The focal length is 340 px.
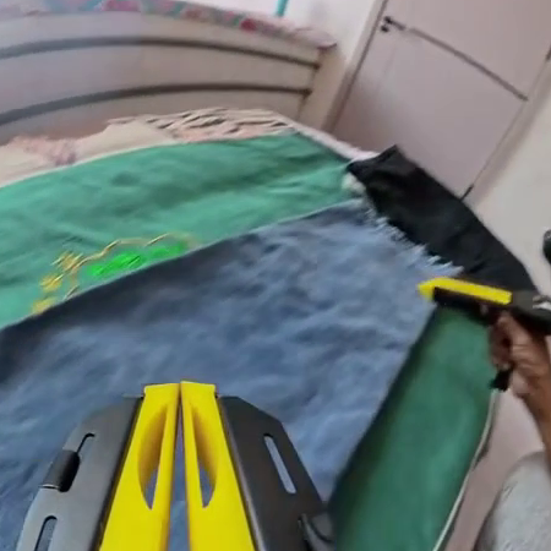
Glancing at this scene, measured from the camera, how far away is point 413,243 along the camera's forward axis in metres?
0.859

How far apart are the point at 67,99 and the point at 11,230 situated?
3.907 feet

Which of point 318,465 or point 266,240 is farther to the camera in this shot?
point 266,240

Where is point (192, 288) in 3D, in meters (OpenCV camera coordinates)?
(-0.109, 0.015, 0.459)

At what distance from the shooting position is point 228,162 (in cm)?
82.8

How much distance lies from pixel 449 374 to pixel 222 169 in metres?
0.620

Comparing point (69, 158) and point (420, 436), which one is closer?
point (420, 436)

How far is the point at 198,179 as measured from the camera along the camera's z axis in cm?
72.6

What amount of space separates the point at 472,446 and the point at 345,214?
52.5cm

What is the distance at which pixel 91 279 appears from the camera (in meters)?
0.435

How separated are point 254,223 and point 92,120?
128.0 cm

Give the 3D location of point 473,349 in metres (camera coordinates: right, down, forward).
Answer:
(0.415, 0.120, 0.666)

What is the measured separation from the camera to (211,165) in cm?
78.6

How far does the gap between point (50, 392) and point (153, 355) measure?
0.403ft

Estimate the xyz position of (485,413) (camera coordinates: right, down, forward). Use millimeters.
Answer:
(391, 207, 544)

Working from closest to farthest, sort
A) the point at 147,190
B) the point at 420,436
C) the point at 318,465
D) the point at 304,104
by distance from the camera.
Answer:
1. the point at 318,465
2. the point at 420,436
3. the point at 147,190
4. the point at 304,104

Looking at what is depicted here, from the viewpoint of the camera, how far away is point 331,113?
280.4cm

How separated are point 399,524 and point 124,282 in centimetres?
45.7

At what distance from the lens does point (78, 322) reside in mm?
350

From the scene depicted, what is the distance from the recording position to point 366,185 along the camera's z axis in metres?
0.897

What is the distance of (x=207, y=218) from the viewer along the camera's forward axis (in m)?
0.634

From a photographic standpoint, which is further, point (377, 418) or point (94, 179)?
point (94, 179)

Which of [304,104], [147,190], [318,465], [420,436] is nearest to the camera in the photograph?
[318,465]
